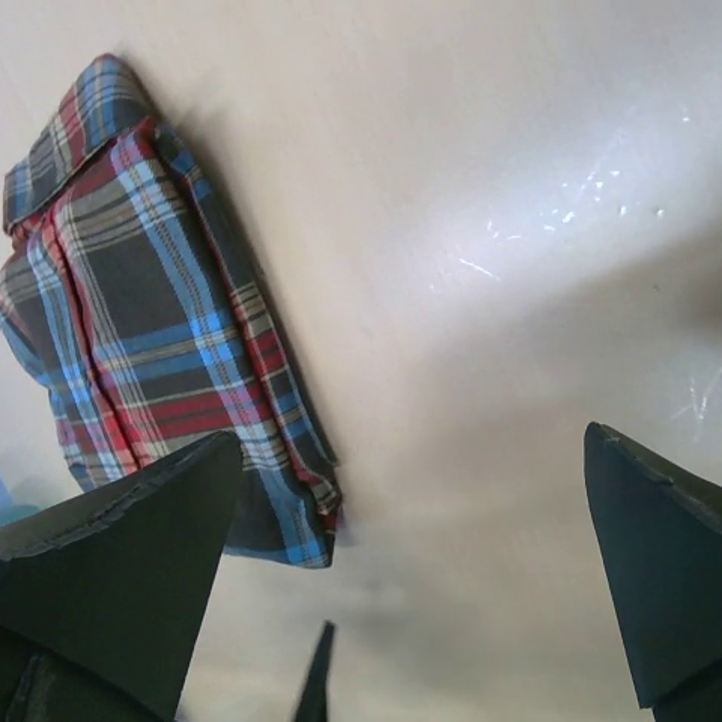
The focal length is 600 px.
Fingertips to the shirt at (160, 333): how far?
17.8 centimetres
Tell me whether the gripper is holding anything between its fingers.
No, the space between the gripper's fingers is empty.
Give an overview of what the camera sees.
A folded plaid cloth item lies on the left side of a pale, smooth surface with some scratches and light reflections. Two dark gripper fingers reach in from the lower left and lower right, and most of the surface between and above them is empty.
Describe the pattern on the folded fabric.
It has a plaid pattern of dark, blue, red and pale crossing stripes.
